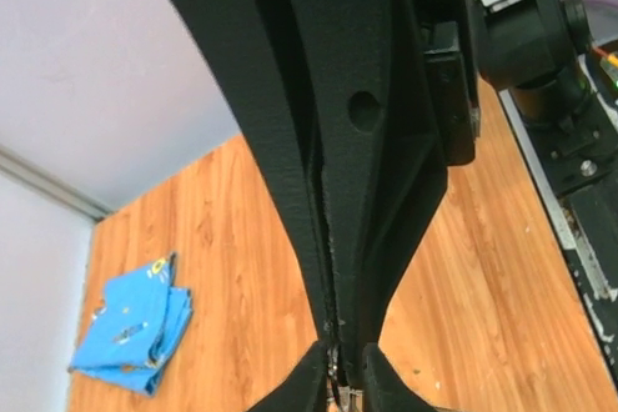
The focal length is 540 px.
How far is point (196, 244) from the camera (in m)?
0.772
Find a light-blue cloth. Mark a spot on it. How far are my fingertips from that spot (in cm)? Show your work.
Where the fingertips would meet: at (344, 348), depth ≈ 14.9 cm
Light-blue cloth: at (140, 322), depth ≈ 73.7 cm
Ahead = object depth - fingertip depth = 73.7 - 14.9 = 58.8 cm
Right of the fingertips ≈ -28.2 cm
Down from the fingertips ≈ 3.8 cm
Distance = sqrt(ahead^2 + right^2 + down^2) = sqrt(58.8^2 + (-28.2)^2 + 3.8^2) = 65.3 cm
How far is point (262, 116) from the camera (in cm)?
13.1
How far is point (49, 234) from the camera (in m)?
0.908
